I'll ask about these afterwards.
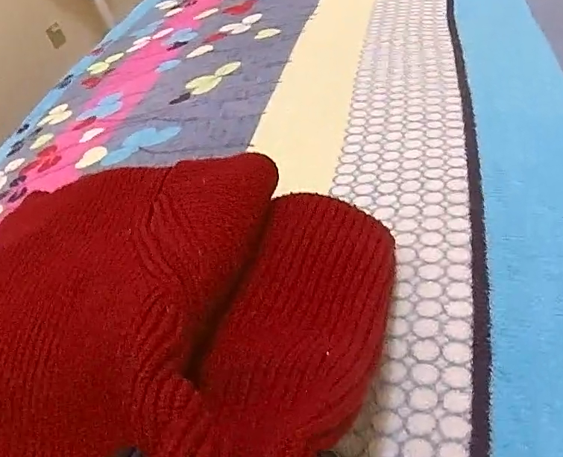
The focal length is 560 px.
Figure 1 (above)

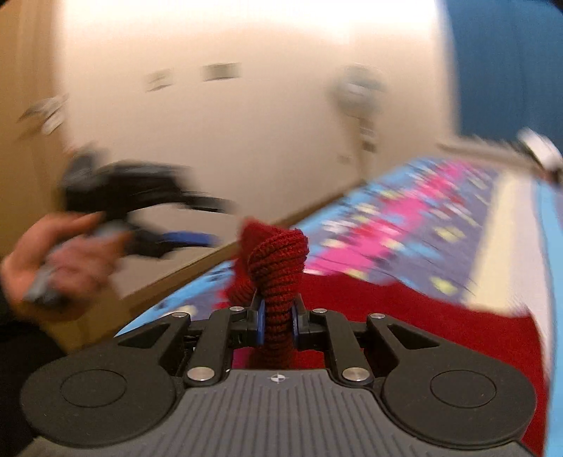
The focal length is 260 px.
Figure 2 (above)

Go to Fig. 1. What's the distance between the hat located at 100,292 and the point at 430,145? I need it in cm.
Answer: Approx. 29.2 centimeters
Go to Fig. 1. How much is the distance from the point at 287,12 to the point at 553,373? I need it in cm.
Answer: Approx. 70.8 centimeters
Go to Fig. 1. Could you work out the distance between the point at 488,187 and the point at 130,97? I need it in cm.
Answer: Approx. 52.7 centimeters
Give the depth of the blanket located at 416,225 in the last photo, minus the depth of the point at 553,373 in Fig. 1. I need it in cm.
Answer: 39.8 centimeters
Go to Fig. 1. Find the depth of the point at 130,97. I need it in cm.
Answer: Approx. 74.1 centimeters
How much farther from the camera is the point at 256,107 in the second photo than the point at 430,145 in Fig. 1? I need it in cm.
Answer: 101.7 centimeters
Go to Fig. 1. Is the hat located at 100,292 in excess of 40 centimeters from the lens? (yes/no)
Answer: No
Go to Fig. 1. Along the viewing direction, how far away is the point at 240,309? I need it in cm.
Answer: Approx. 25.8 centimeters
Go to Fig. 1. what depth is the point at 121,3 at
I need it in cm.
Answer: Approx. 211.2 centimeters
